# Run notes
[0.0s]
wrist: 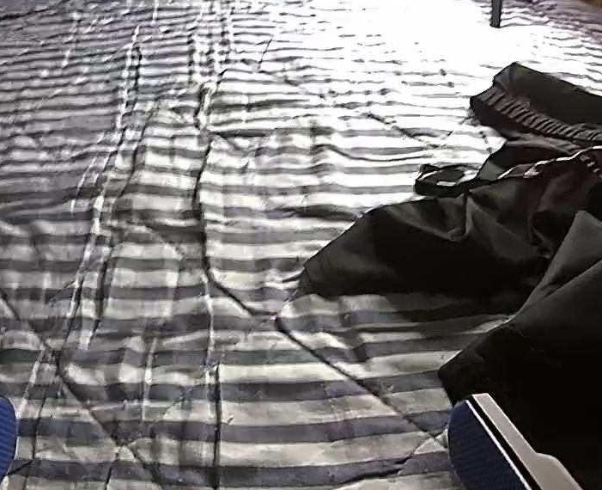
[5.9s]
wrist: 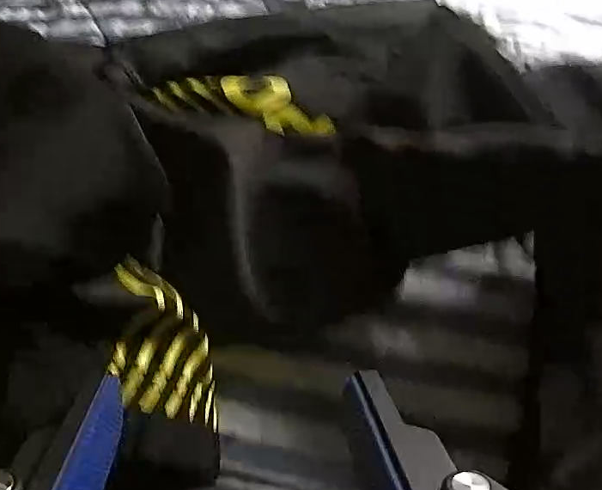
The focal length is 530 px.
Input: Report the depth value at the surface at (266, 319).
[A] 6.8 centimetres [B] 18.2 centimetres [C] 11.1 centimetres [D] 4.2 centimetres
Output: B
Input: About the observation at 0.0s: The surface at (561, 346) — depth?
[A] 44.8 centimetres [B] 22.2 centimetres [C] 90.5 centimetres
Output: B
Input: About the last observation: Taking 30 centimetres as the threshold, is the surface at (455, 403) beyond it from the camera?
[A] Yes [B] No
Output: B
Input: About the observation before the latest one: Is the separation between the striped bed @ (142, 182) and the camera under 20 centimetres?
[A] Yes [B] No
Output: B
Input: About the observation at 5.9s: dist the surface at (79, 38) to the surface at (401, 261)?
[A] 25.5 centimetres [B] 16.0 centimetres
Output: A
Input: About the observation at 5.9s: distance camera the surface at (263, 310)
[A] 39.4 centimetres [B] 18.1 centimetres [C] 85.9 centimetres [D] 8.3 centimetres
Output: B
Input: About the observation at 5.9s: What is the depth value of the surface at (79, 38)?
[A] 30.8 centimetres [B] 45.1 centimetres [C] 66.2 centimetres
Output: A
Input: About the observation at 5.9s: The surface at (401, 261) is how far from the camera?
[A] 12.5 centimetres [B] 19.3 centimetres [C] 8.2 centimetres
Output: B
